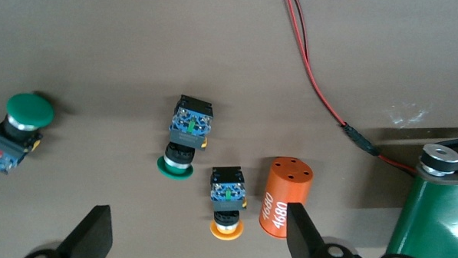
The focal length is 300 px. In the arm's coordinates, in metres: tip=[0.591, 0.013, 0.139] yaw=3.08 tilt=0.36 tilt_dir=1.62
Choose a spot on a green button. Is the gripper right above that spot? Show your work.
Green button: at (185, 136)
Spot straight below the gripper: (202, 104)
Error right in the picture ≈ -0.017 m
Error up in the picture ≈ -0.025 m
Picture right, in the arm's axes = (cos(yaw), sin(yaw)) = (cos(3.08), sin(3.08)) = (-0.998, 0.062)
Picture up, in the arm's axes = (-sin(yaw), cos(yaw)) = (-0.062, -0.998)
Move = error right × picture right + error up × picture up = -0.017 × (-0.998, 0.062) + (-0.025) × (-0.062, -0.998) = (0.019, 0.024) m
New position = tip + move = (0.591, 0.013) + (0.019, 0.024) = (0.610, 0.037) m
Distance to move = √(0.019² + 0.024²) = 0.031 m
Lined up (within 0.02 m)? 0.031 ≥ 0.02, so no
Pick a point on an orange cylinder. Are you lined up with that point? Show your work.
Orange cylinder: at (285, 196)
Spot straight below the gripper: (202, 104)
Error right in the picture ≈ 0.080 m
Error up in the picture ≈ -0.096 m
Picture right, in the arm's axes = (cos(yaw), sin(yaw)) = (cos(3.08), sin(3.08)) = (-0.998, 0.062)
Picture up, in the arm's axes = (-sin(yaw), cos(yaw)) = (-0.062, -0.998)
Move = error right × picture right + error up × picture up = 0.080 × (-0.998, 0.062) + (-0.096) × (-0.062, -0.998) = (-0.074, 0.101) m
New position = tip + move = (0.591, 0.013) + (-0.074, 0.101) = (0.517, 0.114) m
Distance to move = √((-0.074)² + 0.101²) = 0.125 m
Lined up (within 0.02 m)? 0.125 ≥ 0.02, so no
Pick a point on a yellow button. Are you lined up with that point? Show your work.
Yellow button: at (226, 202)
Spot straight below the gripper: (202, 104)
Error right in the picture ≈ 0.021 m
Error up in the picture ≈ -0.112 m
Picture right, in the arm's axes = (cos(yaw), sin(yaw)) = (cos(3.08), sin(3.08)) = (-0.998, 0.062)
Picture up, in the arm's axes = (-sin(yaw), cos(yaw)) = (-0.062, -0.998)
Move = error right × picture right + error up × picture up = 0.021 × (-0.998, 0.062) + (-0.112) × (-0.062, -0.998) = (-0.014, 0.113) m
New position = tip + move = (0.591, 0.013) + (-0.014, 0.113) = (0.577, 0.126) m
Distance to move = √((-0.014)² + 0.113²) = 0.114 m
Lined up (within 0.02 m)? 0.114 ≥ 0.02, so no
